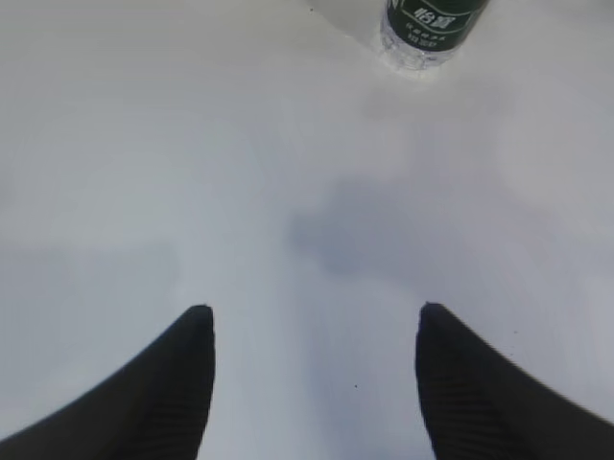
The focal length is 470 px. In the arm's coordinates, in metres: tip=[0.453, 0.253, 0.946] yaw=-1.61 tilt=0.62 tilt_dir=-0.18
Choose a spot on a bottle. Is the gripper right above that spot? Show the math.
Bottle: at (423, 31)
Going straight down, the gripper lands at: (282, 334)
Error right in the image ≈ 0.081 m
Error up in the image ≈ 0.184 m
Image right, in the arm's axes = (cos(yaw), sin(yaw)) = (cos(-1.61), sin(-1.61)) = (-0.039, -0.999)
Image up, in the arm's axes = (-sin(yaw), cos(yaw)) = (0.999, -0.039)
Move = error right · image right + error up · image up = 0.081 · (-0.039, -0.999) + 0.184 · (0.999, -0.039) = (0.181, -0.088) m
Goal = tip + move = (0.453, 0.253) + (0.181, -0.088) = (0.634, 0.165) m
Distance to move = √(0.181² + (-0.088)²) = 0.201 m
Lined up (within 0.02 m)? 0.201 ≥ 0.02, so no
